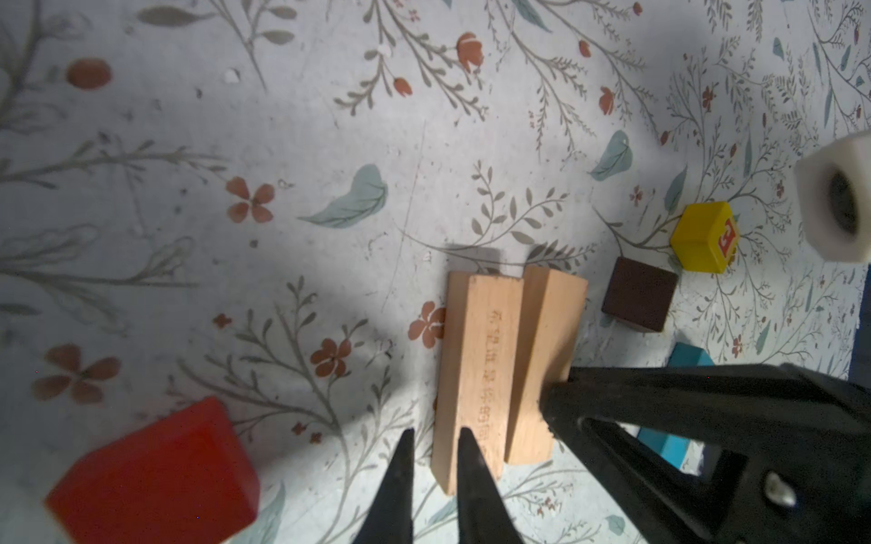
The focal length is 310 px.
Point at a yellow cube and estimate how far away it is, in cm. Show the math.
Position in the image: (706, 235)
Opposite edges: (673, 234), (738, 238)
Span in the image = √((738 - 673)² + (238 - 234)²) = 65 px
True span ≈ 3.7 cm
Depth = focal length × true span / span in the image = 310 × 3.7 / 65 = 17.6 cm
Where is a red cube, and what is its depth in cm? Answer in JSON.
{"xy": [168, 486], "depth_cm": 7.0}
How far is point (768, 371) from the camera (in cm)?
10.9
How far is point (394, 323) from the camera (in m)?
0.11
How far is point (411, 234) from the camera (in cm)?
10.7
